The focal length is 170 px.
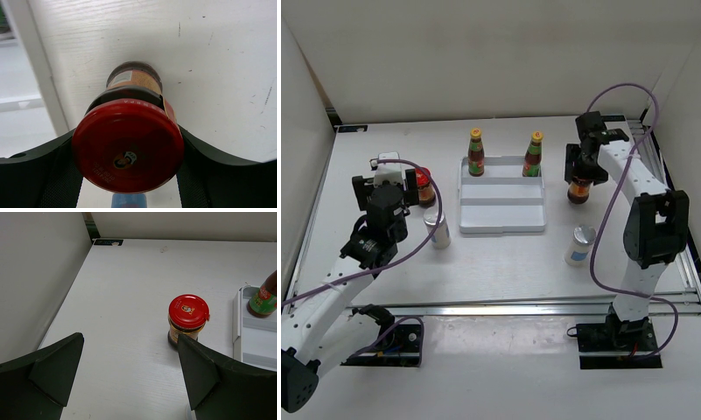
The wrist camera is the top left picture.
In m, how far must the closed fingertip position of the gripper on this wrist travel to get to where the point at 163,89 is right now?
0.11

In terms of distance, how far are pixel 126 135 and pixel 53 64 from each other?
0.18 metres

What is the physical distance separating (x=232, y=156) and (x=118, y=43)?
0.18 metres

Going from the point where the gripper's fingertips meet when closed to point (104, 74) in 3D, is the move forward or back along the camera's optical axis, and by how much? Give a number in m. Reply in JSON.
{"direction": "forward", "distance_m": 0.081}

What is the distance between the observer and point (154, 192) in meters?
0.34

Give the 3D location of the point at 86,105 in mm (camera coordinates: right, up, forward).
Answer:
(-76, 2, 249)

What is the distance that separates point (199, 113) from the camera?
266mm

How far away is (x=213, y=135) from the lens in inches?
11.25

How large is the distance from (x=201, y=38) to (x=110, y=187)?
0.664ft

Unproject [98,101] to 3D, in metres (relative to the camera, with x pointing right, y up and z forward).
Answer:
(-0.025, 0.003, 0.106)

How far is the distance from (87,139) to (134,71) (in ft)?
0.31

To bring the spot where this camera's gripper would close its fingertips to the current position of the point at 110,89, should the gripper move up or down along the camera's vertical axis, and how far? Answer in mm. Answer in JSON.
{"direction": "up", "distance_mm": 27}

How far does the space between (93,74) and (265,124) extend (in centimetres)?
28.8

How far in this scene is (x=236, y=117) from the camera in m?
0.27

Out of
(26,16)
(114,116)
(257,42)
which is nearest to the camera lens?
(114,116)

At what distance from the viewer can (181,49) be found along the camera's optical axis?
0.726 feet

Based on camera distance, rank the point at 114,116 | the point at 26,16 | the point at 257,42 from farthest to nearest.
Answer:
1. the point at 257,42
2. the point at 26,16
3. the point at 114,116

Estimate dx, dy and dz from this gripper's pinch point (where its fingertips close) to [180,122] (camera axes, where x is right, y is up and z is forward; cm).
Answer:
(7.3, -0.9, 12.1)

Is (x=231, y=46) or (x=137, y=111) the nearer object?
(x=137, y=111)

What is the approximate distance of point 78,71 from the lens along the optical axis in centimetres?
22.7

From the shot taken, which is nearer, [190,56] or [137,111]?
[137,111]

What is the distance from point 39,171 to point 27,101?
20.5 cm

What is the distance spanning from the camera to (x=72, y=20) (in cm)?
20.0

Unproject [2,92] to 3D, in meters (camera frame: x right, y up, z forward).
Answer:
(-0.186, 0.020, 0.228)

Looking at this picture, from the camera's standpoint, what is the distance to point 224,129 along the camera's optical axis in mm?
282

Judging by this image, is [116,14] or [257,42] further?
[257,42]

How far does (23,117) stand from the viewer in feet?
0.81
